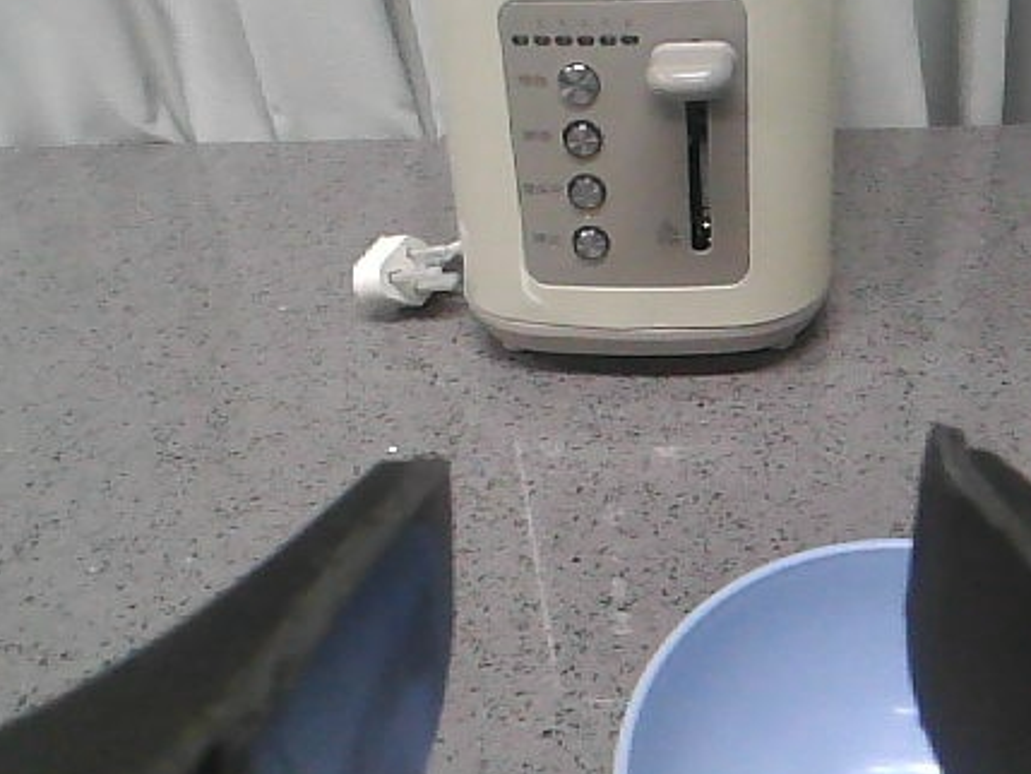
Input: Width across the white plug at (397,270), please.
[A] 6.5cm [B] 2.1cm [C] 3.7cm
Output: [C] 3.7cm
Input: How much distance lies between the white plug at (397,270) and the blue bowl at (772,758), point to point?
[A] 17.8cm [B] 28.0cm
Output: [B] 28.0cm
